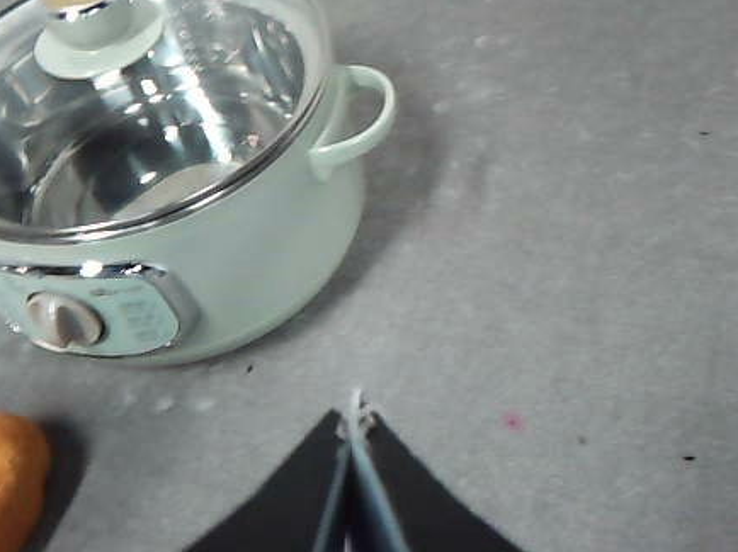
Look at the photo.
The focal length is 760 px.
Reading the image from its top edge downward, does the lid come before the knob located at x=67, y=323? yes
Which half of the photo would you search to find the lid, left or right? left
